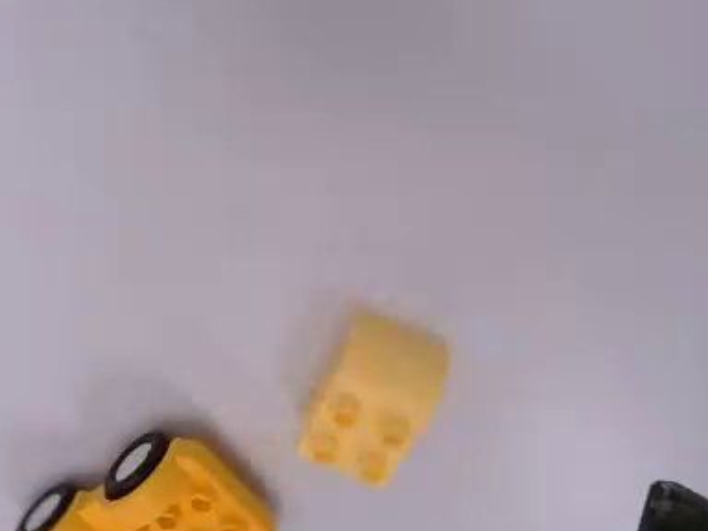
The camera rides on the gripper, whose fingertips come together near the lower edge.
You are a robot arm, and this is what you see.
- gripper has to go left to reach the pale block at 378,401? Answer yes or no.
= no
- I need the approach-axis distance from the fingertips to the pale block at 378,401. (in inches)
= 4.4
